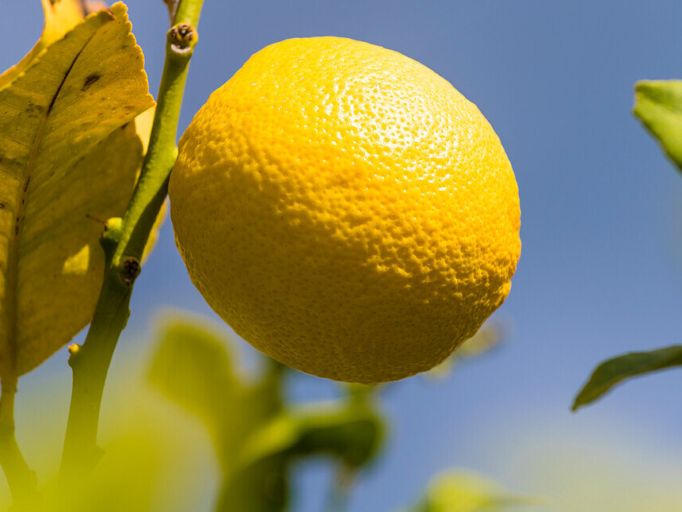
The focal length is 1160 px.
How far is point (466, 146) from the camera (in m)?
0.222
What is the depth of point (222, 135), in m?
0.218
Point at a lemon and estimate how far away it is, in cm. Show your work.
Location: (346, 209)
Endpoints: (208, 100), (482, 319)
Apparent size = √((482 − 208)² + (319 − 100)²) = 351 px
True size ≈ 6.6 cm
Distance from the camera = focal length × true size / apparent size = 1160 × 6.6 / 351 = 21.8 cm
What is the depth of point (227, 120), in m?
0.219
